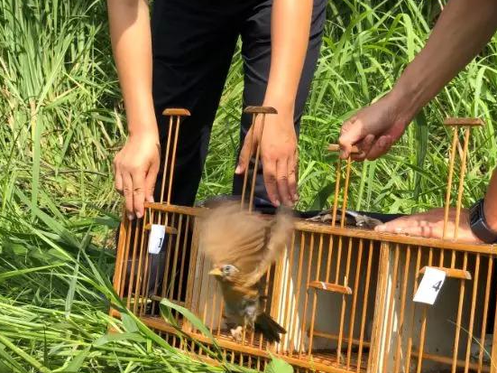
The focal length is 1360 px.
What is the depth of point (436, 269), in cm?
209.1
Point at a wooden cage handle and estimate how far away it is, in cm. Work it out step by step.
Position in the image: (462, 170)
Endpoints: (445, 239), (464, 117)
Size in the image = sqrt((464 - 445)^2 + (239 - 117)^2) = 123 px
Physical size ≈ 19.2 cm
Distance = focal length * physical size / size in the image = 1360 * 19.2 / 123 = 212.3 cm
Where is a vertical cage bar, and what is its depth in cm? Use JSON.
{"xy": [470, 326], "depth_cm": 204.9}
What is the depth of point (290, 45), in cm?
257.1
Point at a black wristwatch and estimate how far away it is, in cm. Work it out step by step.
Position in the image: (483, 226)
Endpoints: (471, 207), (496, 242)
Size in the image = sqrt((496 - 471)^2 + (242 - 207)^2) = 43 px
Physical size ≈ 7.2 cm
Distance = focal length * physical size / size in the image = 1360 * 7.2 / 43 = 227.7 cm
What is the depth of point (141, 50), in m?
2.747
